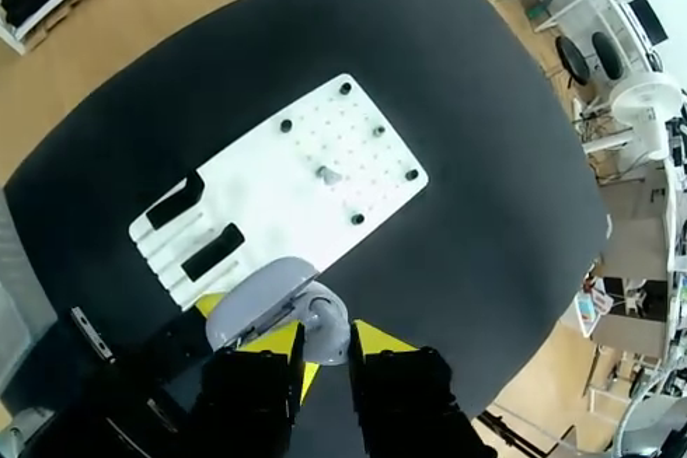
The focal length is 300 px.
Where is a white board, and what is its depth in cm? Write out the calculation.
Position in the image: (290, 185)
Opposite edges: (231, 144), (325, 269)
Size in the image = sqrt((325 - 231)^2 + (269 - 144)^2) = 156 px
Actual size: about 15.9 cm
Distance from the camera = focal length * actual size / size in the image = 300 * 15.9 / 156 = 30.6 cm
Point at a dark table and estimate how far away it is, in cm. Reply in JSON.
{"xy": [471, 74], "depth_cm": 36.6}
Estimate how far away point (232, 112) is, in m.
0.29
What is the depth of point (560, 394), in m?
1.21
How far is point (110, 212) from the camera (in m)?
0.25
